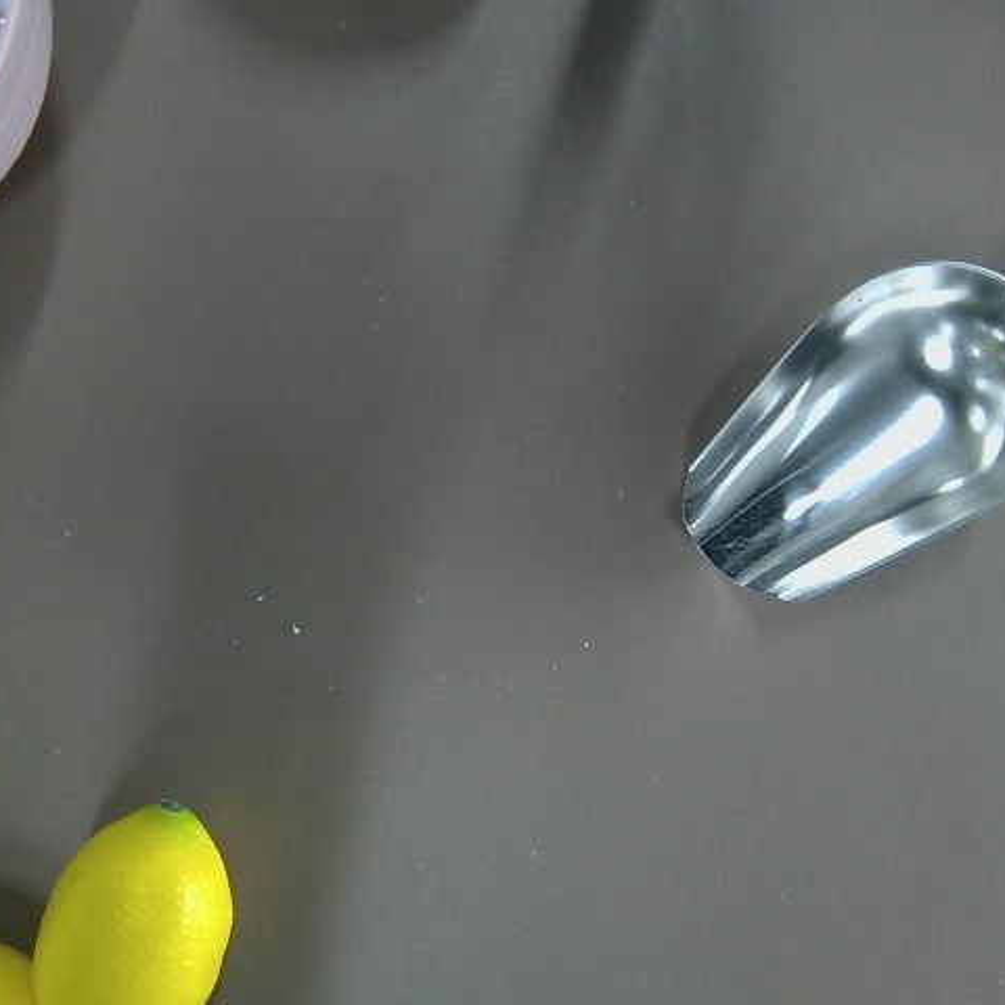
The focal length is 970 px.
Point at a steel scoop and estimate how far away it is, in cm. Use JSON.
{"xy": [913, 409], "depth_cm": 37.5}
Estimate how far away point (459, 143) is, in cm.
39.8
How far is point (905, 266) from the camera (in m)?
0.400
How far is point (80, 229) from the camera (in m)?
0.394
